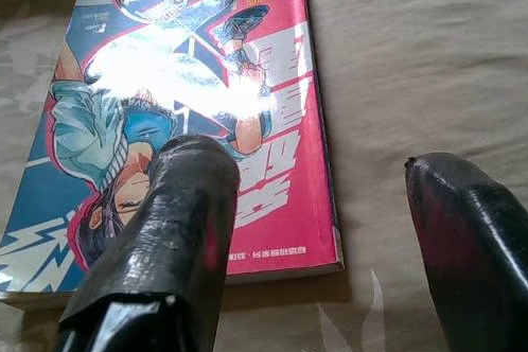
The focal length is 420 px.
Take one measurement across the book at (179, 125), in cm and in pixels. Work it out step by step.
True size ≈ 15.3 cm
Edge pixels: (33, 142), (322, 109)
Size in pixels = √((322 − 33)² + (142 − 109)²) = 291 px
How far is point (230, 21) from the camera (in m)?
0.28
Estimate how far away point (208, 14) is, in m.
0.28
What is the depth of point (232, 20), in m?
0.28
